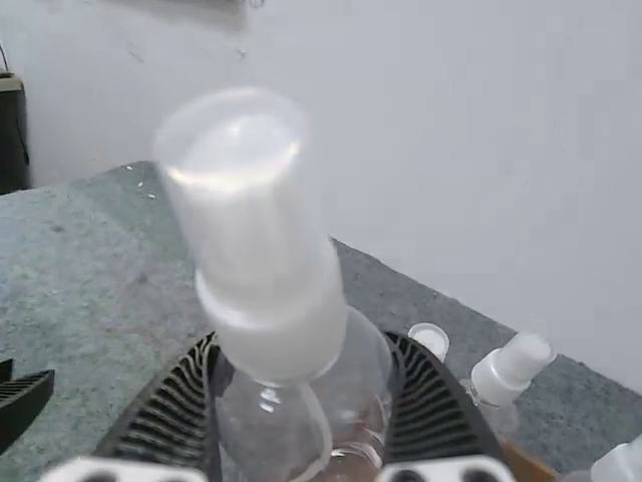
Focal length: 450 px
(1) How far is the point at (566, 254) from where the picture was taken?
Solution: 39.9 cm or so.
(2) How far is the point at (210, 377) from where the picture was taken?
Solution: 10.3 cm or so.
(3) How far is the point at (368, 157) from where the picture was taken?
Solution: 50.4 cm or so.
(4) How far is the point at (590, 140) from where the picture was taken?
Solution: 36.2 cm or so.
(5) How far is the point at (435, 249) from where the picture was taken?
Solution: 48.4 cm or so.
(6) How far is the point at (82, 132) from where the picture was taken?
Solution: 94.7 cm or so.
